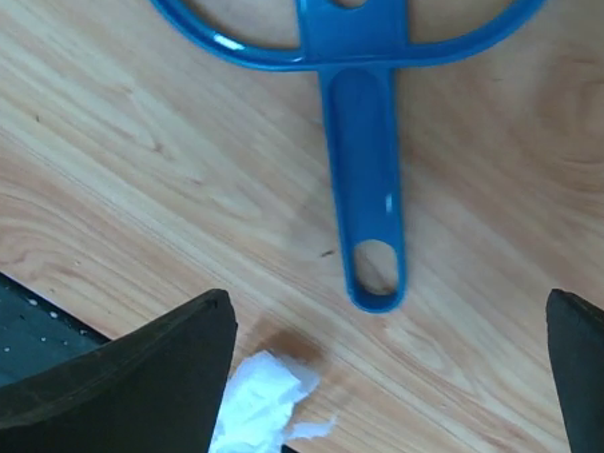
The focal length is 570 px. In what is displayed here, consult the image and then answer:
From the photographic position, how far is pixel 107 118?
6.92 inches

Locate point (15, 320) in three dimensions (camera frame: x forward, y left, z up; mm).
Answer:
(224, 102, -34)

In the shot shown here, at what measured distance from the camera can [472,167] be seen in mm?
154

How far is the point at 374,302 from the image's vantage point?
182mm

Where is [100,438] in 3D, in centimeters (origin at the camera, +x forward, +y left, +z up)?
(8.6, 2.8, -3.0)

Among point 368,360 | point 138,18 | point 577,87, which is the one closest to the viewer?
point 577,87

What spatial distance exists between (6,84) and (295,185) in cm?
8.8

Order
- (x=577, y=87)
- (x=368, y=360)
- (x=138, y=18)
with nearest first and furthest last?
(x=577, y=87), (x=138, y=18), (x=368, y=360)

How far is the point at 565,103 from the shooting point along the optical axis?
0.139 meters

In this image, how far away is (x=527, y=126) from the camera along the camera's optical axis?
145mm

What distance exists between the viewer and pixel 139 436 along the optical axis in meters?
0.097

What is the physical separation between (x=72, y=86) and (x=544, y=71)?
0.130m

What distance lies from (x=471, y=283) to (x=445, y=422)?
6.2 centimetres

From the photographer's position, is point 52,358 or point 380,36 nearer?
point 380,36

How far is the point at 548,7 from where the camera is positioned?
0.426ft

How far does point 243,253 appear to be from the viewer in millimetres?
188

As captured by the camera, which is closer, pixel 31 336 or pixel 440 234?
pixel 440 234

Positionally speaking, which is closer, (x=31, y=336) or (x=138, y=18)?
(x=138, y=18)

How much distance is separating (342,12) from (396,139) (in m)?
0.035

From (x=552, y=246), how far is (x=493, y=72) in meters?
0.055

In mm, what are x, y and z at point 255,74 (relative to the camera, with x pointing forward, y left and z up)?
(158, 12, 41)

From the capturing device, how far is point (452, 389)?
0.195 meters

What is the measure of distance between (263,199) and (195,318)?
6.1 centimetres
